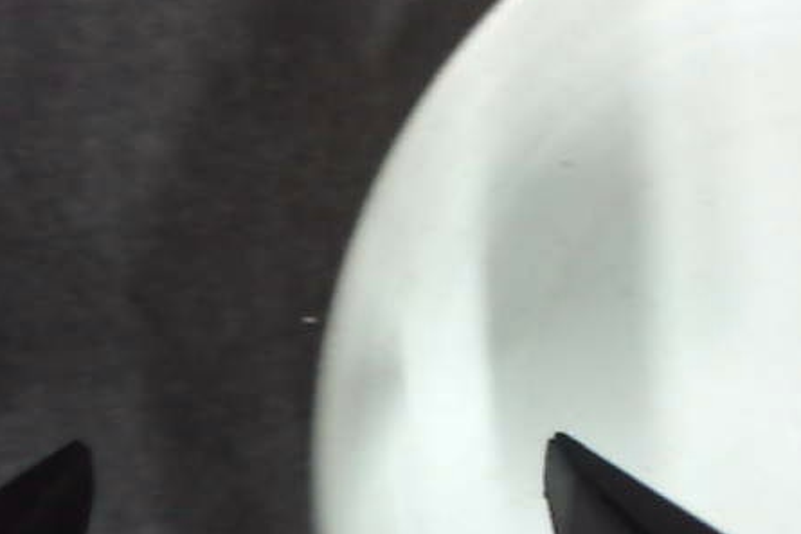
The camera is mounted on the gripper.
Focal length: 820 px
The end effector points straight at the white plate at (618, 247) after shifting 2.2 inches right and 0.8 inches up.
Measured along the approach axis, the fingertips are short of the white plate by 1.7 inches.
